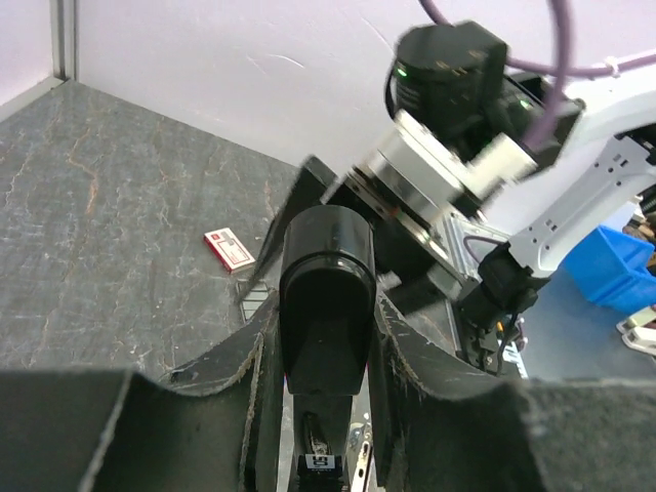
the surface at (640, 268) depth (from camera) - 95.1 cm
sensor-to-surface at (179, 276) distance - 49.0 cm
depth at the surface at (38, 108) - 59.4 cm
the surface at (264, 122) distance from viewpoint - 76.5 cm
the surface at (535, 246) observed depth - 53.5 cm
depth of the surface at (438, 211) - 20.1 cm
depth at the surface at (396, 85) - 26.4 cm
